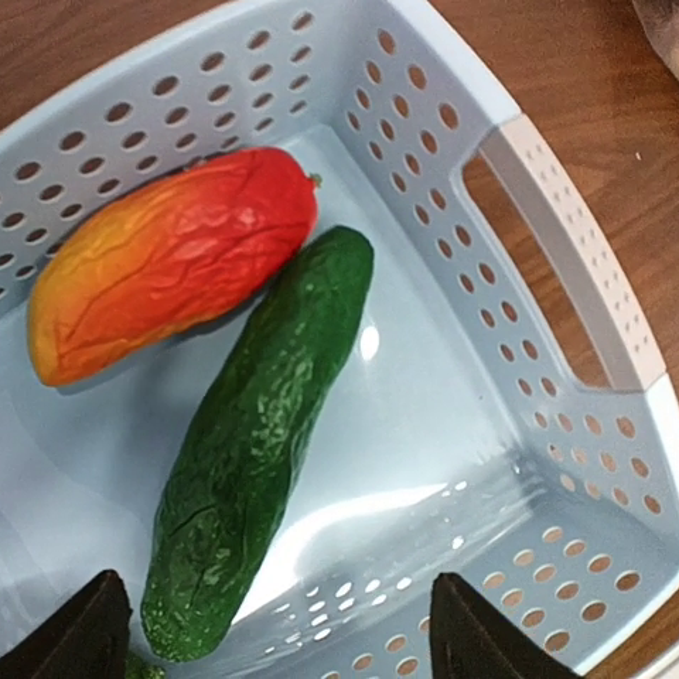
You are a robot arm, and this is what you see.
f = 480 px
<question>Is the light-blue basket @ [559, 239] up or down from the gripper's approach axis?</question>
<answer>Up.</answer>
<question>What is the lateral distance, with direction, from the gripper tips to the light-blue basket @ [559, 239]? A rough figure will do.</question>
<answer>Right by 71 mm.</answer>
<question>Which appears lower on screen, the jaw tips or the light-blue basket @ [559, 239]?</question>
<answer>The jaw tips.</answer>
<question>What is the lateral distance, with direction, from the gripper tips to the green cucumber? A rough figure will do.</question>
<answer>Left by 5 mm.</answer>
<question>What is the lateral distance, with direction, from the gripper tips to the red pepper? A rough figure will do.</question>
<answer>Left by 30 mm.</answer>
